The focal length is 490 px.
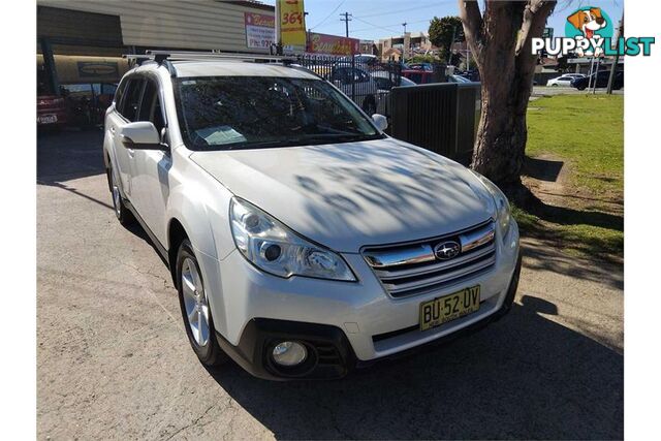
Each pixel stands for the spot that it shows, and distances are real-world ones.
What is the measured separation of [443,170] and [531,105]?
73.5 ft

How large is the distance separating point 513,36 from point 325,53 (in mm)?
28577

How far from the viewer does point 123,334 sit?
3.37 metres

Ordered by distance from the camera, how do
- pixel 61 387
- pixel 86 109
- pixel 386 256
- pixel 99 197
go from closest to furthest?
pixel 386 256 < pixel 61 387 < pixel 99 197 < pixel 86 109

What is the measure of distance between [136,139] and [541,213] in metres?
4.74

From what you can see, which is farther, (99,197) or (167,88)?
(99,197)

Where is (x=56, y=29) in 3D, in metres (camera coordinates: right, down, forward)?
(-9.34, -6.51, 16.58)

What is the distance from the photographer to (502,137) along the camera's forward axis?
5961mm

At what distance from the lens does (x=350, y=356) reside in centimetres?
228

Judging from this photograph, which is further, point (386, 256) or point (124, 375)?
point (124, 375)

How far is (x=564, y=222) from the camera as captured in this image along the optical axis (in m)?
5.63

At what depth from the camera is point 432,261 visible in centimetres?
242

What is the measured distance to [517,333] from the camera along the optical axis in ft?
10.8

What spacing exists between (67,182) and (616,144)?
1148 cm

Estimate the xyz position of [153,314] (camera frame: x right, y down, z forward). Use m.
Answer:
(-1.32, 0.70, 3.62)

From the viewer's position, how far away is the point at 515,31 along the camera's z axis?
5.44 meters

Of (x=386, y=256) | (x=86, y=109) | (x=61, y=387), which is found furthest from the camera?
(x=86, y=109)

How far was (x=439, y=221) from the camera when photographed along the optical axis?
2516 millimetres

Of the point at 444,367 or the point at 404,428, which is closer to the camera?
the point at 404,428

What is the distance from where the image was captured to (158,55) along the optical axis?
4164mm

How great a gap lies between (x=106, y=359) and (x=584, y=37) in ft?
33.9

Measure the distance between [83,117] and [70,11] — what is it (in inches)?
133

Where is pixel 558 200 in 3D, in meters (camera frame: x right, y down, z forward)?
(3.09, -0.27, 6.59)
